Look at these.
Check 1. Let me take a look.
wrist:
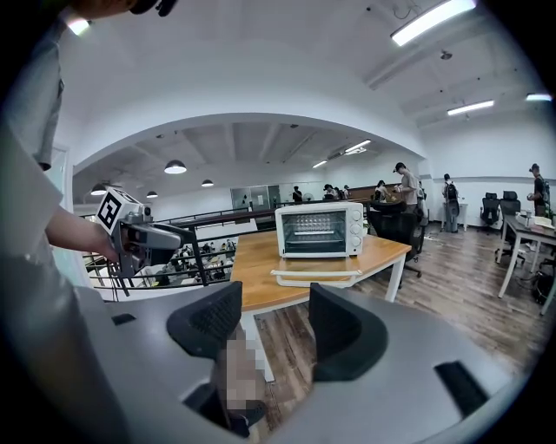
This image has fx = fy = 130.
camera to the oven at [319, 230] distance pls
0.865 m.
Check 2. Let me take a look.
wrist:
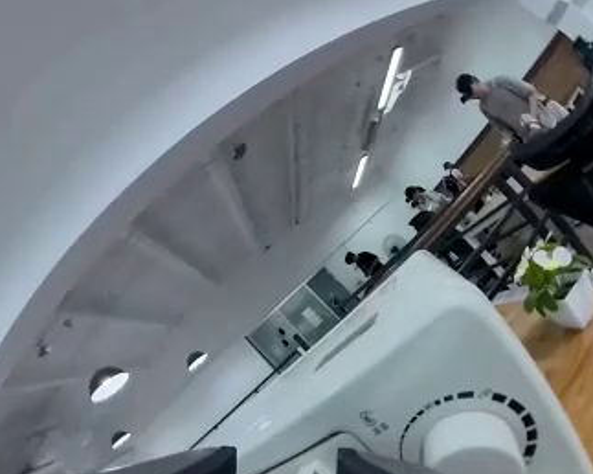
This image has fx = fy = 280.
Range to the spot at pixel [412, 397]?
0.090 m.
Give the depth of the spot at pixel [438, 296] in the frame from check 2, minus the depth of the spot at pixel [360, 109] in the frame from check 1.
-1.591 m.
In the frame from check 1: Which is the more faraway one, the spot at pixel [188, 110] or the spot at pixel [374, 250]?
The spot at pixel [188, 110].
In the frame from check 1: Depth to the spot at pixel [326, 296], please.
0.071 m.
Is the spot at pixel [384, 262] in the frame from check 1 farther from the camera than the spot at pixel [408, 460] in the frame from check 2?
Yes.
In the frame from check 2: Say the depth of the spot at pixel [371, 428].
0.096 m.
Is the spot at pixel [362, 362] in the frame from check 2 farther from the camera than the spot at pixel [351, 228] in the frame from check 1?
No.
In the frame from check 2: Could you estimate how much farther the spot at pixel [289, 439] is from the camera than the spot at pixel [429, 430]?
0.026 m.
